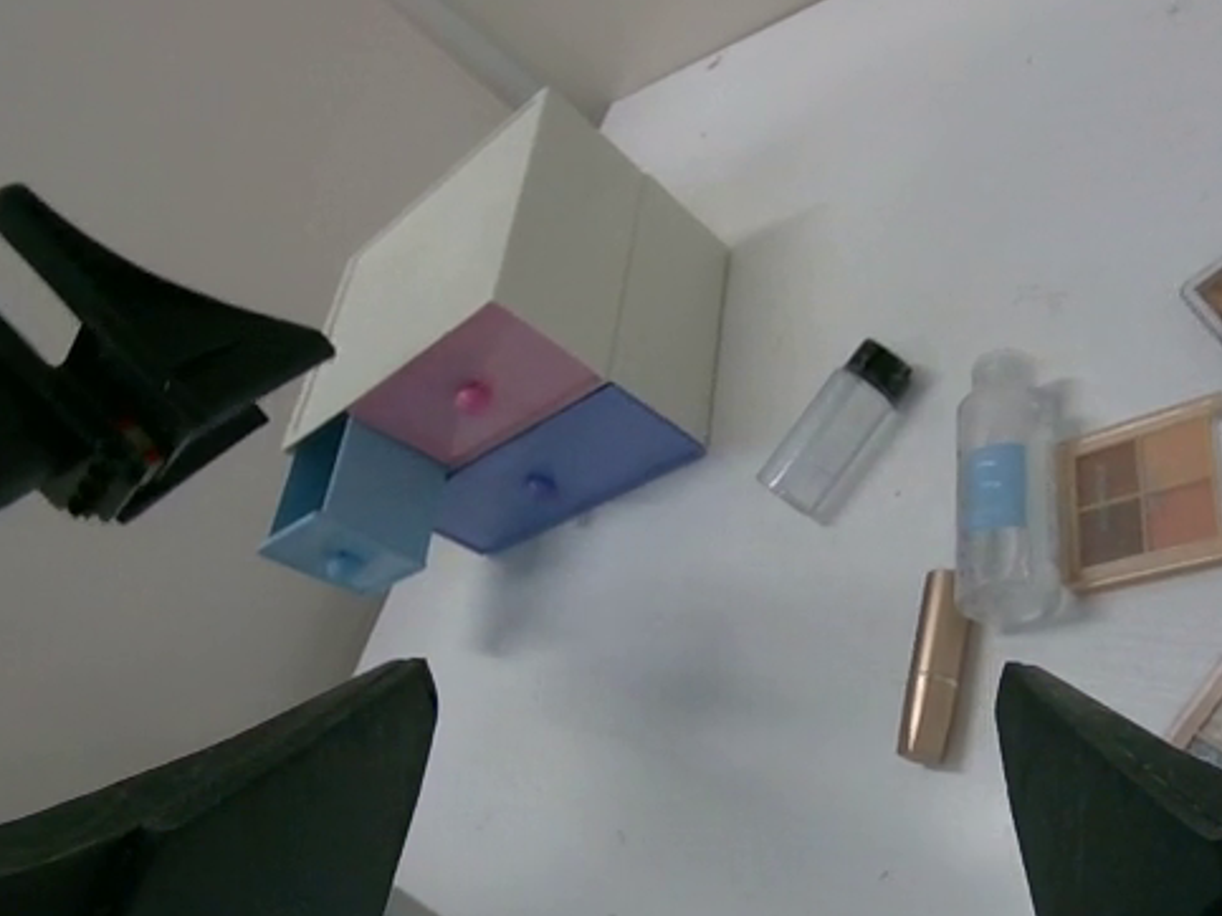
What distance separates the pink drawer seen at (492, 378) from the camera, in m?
I'd say 0.557 m.

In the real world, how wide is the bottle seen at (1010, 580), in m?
Something like 0.037 m.

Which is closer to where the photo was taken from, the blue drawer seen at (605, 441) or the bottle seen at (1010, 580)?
Pretty sure it's the bottle.

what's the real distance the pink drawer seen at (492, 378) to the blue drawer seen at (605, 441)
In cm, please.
~7.8 cm

